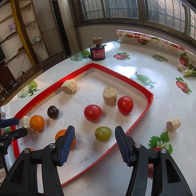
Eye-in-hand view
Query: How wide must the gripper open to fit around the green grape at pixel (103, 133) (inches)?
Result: From the image, the width of the green grape at pixel (103, 133) is estimated at 1.1 in.
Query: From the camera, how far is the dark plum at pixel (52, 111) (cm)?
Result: Seen from the camera, the dark plum at pixel (52, 111) lies at a depth of 18.0 cm.
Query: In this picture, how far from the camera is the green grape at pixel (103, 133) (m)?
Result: Seen from the camera, the green grape at pixel (103, 133) lies at a depth of 0.138 m.
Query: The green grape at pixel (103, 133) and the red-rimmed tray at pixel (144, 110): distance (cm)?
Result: The direct distance between the green grape at pixel (103, 133) and the red-rimmed tray at pixel (144, 110) works out to 8.8 cm.
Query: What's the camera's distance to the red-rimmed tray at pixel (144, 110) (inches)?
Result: Relative to the camera, the red-rimmed tray at pixel (144, 110) sits at a depth of 6.1 in.
